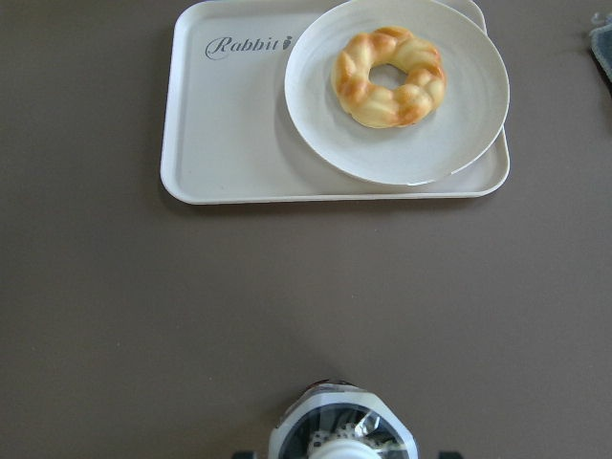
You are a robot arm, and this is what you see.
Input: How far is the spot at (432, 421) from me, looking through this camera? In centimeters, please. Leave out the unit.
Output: 33.2
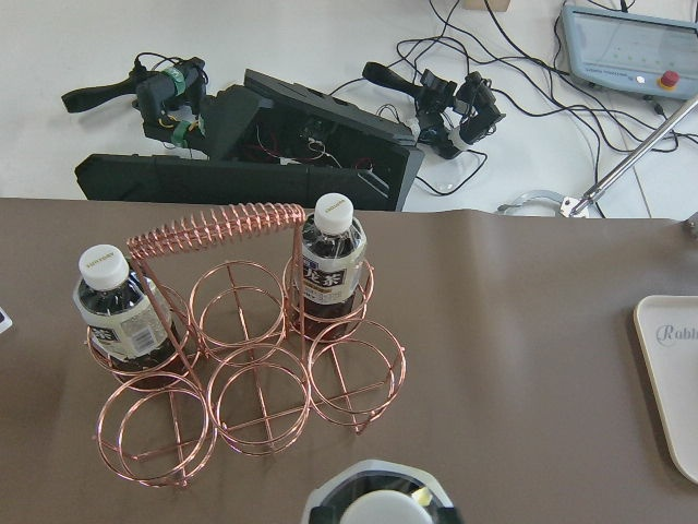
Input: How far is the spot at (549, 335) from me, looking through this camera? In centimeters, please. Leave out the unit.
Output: 60.9
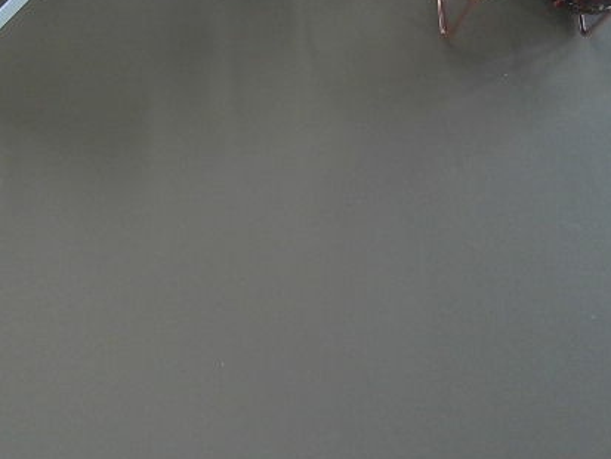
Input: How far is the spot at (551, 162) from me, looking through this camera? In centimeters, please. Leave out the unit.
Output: 43.2
